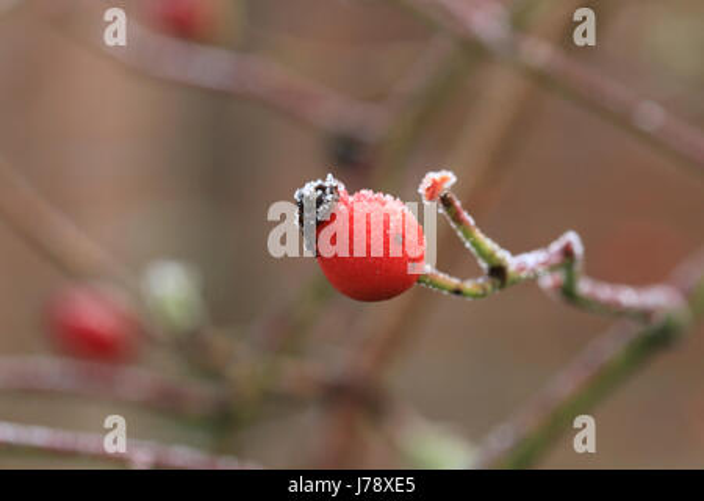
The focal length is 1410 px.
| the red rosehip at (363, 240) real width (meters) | 0.011 |
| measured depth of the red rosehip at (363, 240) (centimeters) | 14.5 |
